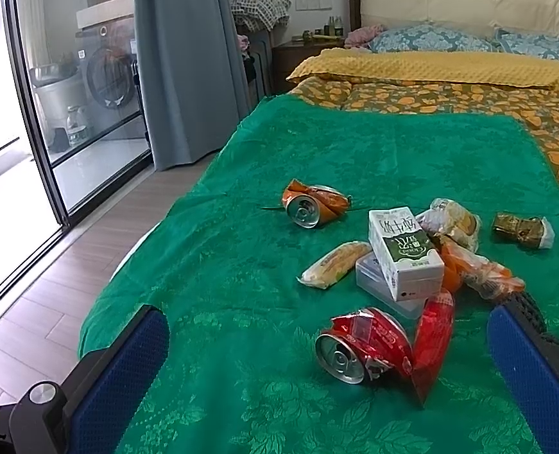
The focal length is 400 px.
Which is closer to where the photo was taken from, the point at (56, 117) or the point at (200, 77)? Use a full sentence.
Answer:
When the point at (56, 117) and the point at (200, 77) are compared by distance to the camera, the closer is the point at (200, 77).
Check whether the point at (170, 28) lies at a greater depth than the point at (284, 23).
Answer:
no
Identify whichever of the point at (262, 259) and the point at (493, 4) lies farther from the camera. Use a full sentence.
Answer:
Ranking the point at (262, 259) and the point at (493, 4) by depth, the farther comes out as the point at (493, 4).
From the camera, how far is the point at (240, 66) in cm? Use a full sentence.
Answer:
The point at (240, 66) sits 212 cm from the camera.
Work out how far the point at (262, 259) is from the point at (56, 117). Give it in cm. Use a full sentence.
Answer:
The actual distance between the point at (262, 259) and the point at (56, 117) is close to 277 cm.
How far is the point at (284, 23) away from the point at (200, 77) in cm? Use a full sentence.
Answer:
The estimated distance from the point at (200, 77) to the point at (284, 23) is 91 cm.
